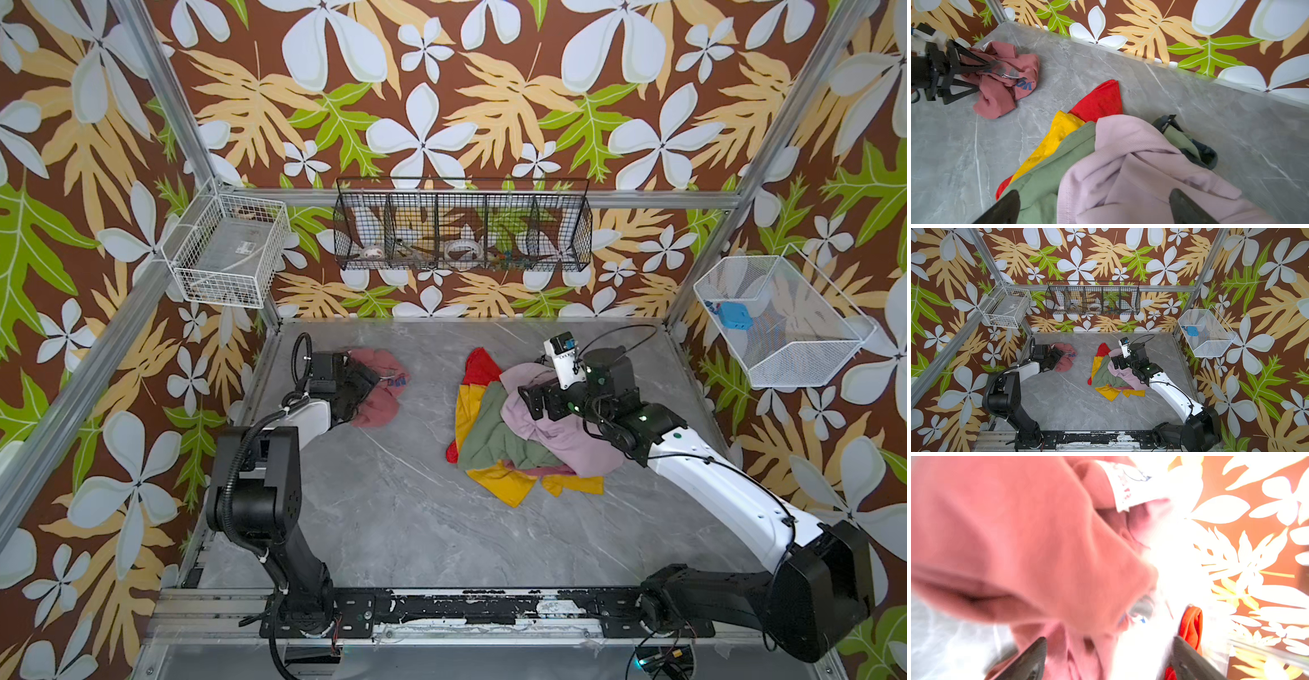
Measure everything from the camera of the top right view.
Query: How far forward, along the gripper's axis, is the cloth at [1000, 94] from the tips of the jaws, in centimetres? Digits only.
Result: 30.3
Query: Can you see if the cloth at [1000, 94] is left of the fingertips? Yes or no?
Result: yes
